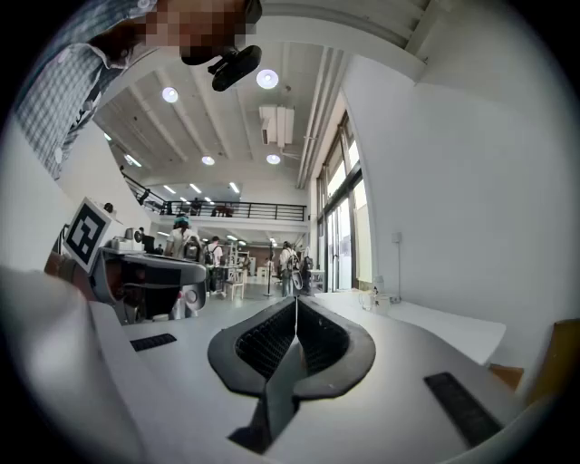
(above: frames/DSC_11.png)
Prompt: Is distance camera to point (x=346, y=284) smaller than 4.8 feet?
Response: no

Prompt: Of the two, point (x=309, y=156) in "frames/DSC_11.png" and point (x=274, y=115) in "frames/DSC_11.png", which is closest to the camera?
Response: point (x=274, y=115) in "frames/DSC_11.png"

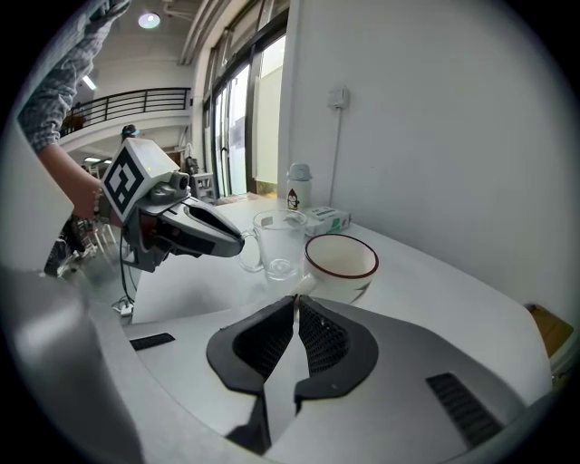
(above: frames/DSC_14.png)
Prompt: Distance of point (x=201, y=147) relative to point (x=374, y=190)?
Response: 14.0 feet

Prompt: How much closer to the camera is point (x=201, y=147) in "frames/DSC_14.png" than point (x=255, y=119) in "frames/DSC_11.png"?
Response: 2.2 feet

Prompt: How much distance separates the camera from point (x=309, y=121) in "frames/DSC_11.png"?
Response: 10.8 feet

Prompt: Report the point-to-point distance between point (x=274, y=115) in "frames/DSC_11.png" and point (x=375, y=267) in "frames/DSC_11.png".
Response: 15.3 feet

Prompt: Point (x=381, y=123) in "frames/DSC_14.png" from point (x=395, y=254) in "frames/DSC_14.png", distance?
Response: 1.5 feet

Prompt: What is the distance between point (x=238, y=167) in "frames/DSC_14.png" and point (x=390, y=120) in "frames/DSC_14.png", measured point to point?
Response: 6.7 feet

